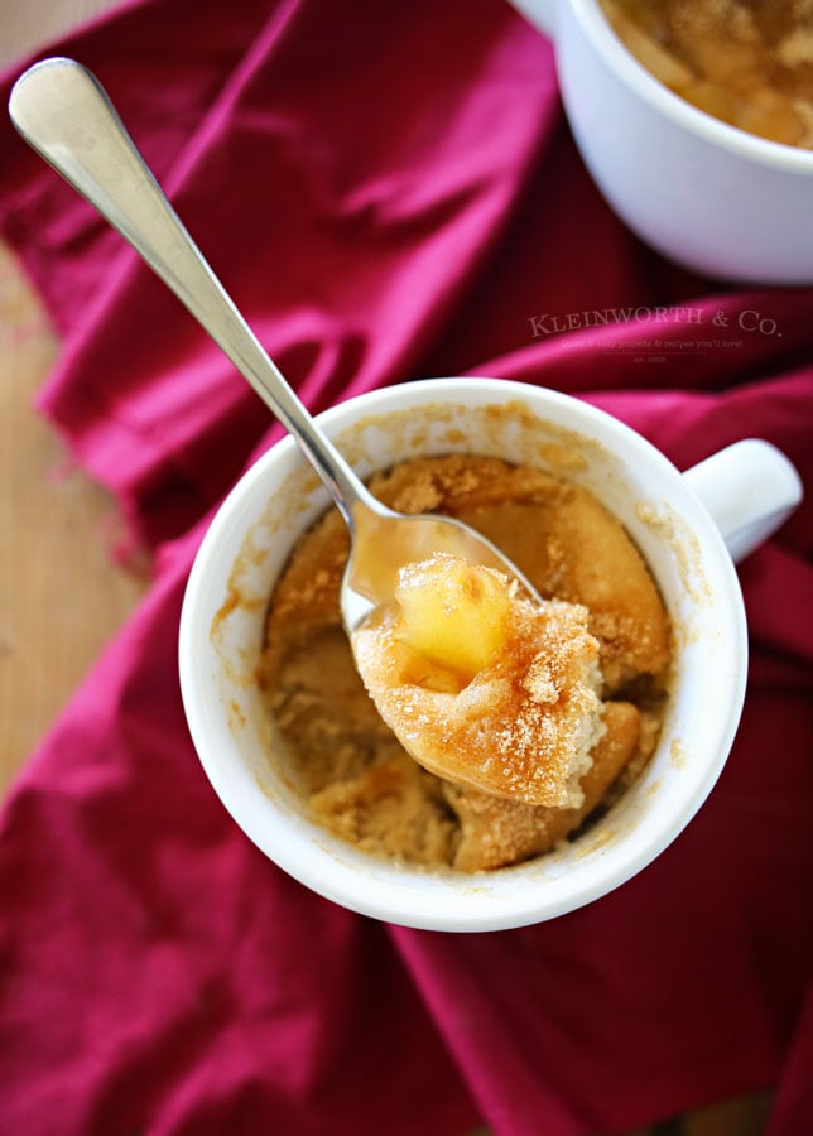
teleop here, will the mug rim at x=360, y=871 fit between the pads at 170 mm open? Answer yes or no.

yes

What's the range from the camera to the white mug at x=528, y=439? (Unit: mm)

290 mm

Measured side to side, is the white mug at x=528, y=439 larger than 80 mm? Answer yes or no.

yes

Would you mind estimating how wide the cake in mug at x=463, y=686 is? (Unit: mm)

74 mm

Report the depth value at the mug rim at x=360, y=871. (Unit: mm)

273 mm

